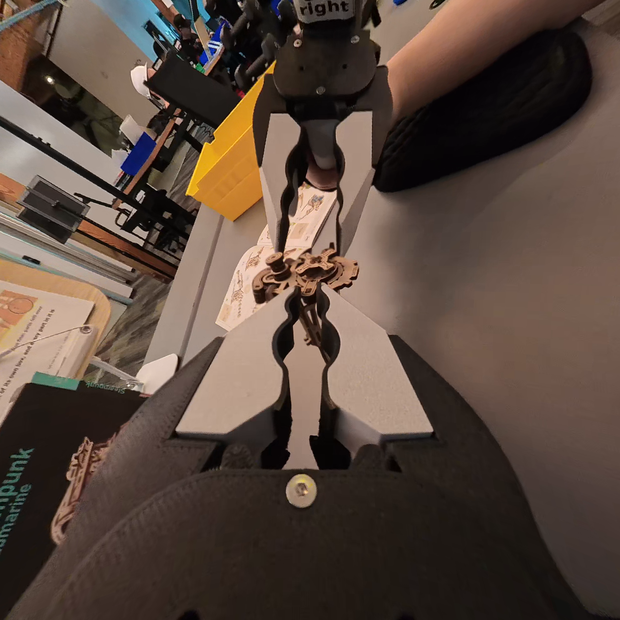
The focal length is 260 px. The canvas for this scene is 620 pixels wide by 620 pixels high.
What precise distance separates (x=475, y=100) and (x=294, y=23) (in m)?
1.069

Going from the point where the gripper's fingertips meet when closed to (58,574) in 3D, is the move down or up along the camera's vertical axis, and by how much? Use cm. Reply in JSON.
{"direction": "down", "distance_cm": 5.9}

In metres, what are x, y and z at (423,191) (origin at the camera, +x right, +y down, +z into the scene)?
(0.117, -0.121, 0.266)

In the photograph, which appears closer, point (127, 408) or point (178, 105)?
point (127, 408)

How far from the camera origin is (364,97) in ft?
0.589

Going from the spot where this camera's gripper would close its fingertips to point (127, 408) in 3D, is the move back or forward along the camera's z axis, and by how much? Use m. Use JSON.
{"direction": "forward", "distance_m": 0.158}

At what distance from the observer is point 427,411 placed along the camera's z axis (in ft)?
0.225

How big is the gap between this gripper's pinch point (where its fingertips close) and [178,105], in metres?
1.205

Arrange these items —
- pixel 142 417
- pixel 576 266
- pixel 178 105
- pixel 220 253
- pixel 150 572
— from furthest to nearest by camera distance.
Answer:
pixel 178 105 → pixel 220 253 → pixel 576 266 → pixel 142 417 → pixel 150 572

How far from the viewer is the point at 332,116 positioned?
0.643 feet

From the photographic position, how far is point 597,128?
189 millimetres

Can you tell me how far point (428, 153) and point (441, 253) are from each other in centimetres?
11.2

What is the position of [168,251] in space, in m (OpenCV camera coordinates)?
(-1.868, -0.779, 3.439)

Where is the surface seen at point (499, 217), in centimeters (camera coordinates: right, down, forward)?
(15.0, -7.3, 20.6)

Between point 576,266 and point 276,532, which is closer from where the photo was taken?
point 276,532

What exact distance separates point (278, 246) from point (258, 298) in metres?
0.040

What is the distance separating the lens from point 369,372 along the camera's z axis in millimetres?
80

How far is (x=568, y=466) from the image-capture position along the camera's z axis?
130 millimetres

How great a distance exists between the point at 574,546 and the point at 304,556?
16.0cm

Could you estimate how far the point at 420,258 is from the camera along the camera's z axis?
235 millimetres

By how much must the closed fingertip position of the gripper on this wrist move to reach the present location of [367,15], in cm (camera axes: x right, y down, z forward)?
(14.7, -72.8, 50.2)

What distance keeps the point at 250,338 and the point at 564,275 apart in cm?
19.8

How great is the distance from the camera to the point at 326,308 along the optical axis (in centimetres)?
11.3

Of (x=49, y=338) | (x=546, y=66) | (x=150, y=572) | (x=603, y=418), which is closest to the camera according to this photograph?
(x=150, y=572)

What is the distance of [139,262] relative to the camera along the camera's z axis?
2334mm

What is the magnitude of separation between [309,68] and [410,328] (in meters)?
0.204
